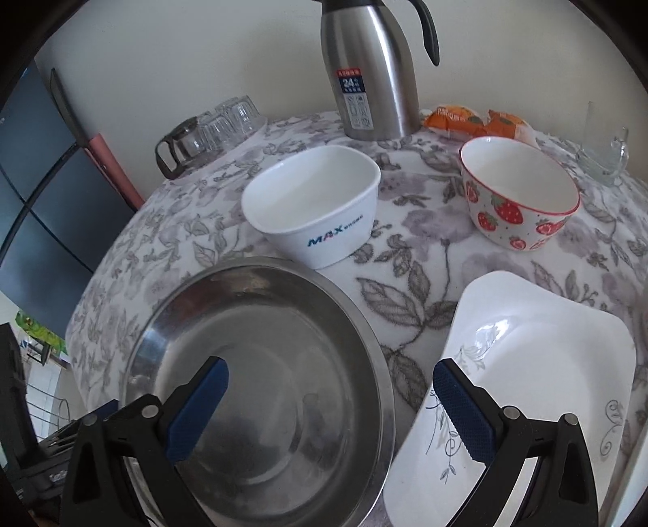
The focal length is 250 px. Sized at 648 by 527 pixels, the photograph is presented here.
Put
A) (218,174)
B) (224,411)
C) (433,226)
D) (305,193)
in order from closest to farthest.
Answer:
(224,411), (433,226), (305,193), (218,174)

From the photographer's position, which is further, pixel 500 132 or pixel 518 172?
pixel 500 132

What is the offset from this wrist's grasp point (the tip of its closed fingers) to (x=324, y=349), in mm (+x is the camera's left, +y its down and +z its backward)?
(4, 8, -42)

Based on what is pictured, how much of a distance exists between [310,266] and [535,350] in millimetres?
186

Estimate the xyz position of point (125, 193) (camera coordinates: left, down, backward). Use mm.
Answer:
(1175, -537, -1009)

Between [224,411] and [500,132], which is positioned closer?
[224,411]

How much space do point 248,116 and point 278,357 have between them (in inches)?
19.87

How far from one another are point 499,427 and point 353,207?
147 millimetres

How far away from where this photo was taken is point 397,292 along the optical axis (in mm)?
181

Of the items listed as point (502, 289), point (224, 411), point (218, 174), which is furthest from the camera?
point (218, 174)

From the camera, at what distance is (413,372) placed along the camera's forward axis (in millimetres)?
146

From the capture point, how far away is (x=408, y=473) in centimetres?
9.5

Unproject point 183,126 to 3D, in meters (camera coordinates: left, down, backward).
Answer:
(0.314, -0.345, -0.391)

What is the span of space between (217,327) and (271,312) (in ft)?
0.183

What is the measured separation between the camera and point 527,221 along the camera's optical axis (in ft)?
0.416

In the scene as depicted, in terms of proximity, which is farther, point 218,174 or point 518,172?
point 218,174

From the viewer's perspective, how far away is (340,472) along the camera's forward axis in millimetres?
123

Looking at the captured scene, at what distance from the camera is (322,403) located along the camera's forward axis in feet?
0.496

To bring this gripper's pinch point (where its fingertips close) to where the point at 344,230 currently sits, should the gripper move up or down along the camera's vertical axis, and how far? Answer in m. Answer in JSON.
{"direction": "up", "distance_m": 0.076}

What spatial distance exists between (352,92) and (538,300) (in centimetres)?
32.0

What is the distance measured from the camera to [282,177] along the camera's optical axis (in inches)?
8.74

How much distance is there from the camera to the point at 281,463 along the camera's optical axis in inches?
5.24

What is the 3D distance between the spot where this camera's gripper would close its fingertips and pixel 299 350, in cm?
5.3

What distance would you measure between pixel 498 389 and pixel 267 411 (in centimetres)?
15.6

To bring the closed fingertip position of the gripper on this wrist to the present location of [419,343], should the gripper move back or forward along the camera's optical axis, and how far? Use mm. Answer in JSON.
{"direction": "forward", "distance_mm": 27}

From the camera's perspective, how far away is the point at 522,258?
163 millimetres

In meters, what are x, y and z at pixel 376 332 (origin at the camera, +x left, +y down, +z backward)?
(-0.033, 0.032, -0.168)
